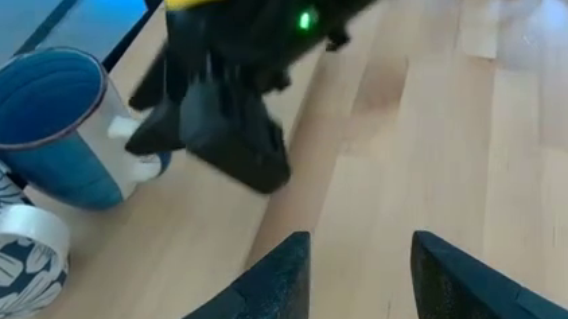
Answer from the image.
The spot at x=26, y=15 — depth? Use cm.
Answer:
202.3 centimeters
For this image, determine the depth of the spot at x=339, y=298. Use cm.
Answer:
34.1 centimeters
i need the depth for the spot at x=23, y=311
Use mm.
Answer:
295 millimeters
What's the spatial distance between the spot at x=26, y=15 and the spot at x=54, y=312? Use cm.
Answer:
210.6 centimeters
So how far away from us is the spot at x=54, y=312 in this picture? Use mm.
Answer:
310 millimeters
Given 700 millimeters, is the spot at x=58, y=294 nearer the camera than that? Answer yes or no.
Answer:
Yes
